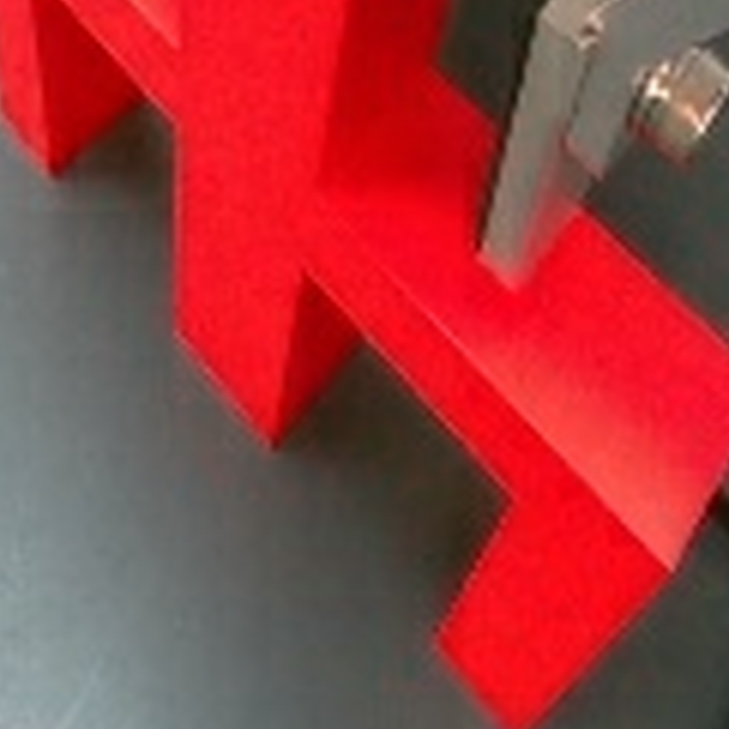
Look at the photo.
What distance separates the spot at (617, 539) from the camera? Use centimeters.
13.4 cm
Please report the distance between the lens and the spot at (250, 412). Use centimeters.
19.9 cm
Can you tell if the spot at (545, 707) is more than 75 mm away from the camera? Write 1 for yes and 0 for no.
1
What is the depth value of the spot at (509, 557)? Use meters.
0.156 m
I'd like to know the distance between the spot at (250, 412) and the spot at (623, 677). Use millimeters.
83 mm
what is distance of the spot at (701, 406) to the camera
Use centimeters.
14.0 cm
